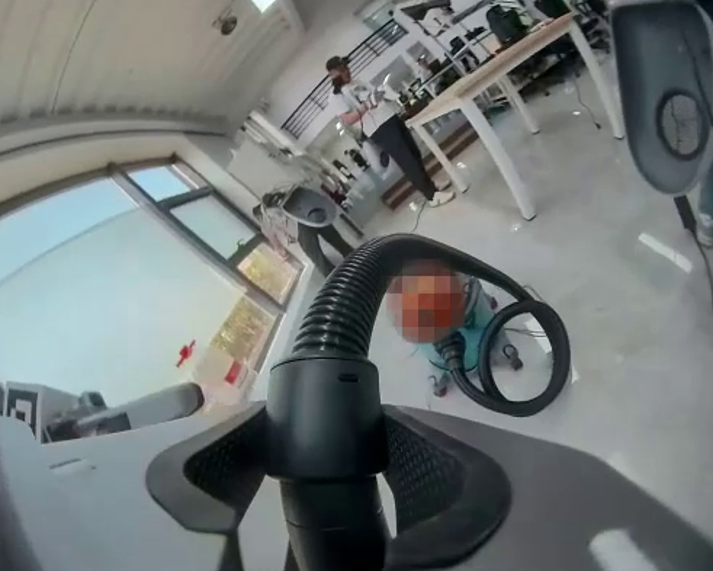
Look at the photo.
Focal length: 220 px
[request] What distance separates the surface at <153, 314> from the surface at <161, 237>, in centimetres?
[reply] ~72.8 cm
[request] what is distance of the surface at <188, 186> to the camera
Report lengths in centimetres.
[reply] It's about 195.8 cm away.
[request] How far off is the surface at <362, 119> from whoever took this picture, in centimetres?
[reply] Depth: 169.5 cm.
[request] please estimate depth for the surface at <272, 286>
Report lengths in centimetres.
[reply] The surface at <272, 286> sits about 210.3 cm away.
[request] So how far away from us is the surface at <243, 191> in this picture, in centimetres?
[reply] Its depth is about 217.7 cm.
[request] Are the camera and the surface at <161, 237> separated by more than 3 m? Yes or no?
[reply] No.
